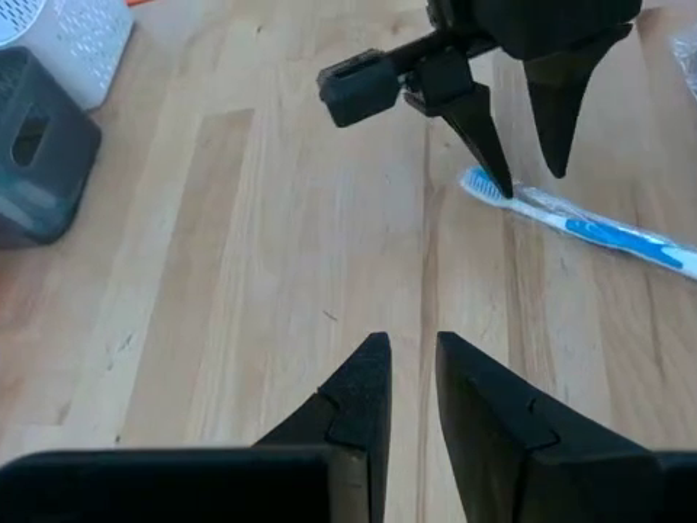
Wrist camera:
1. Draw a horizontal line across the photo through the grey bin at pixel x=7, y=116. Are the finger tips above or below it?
The finger tips appear below the grey bin at pixel x=7, y=116 in the photo.
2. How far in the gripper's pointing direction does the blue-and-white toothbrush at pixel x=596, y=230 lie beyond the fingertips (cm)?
15.5cm along the approach axis.
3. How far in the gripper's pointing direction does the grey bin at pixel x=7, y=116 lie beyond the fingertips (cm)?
24.7cm along the approach axis.
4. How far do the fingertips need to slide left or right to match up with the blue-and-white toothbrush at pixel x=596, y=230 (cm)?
About 11.7cm to the right, I think.
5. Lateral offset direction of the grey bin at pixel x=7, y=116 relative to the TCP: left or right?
Looks like left.
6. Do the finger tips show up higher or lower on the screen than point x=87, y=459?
In the image, the finger tips appear higher than point x=87, y=459.
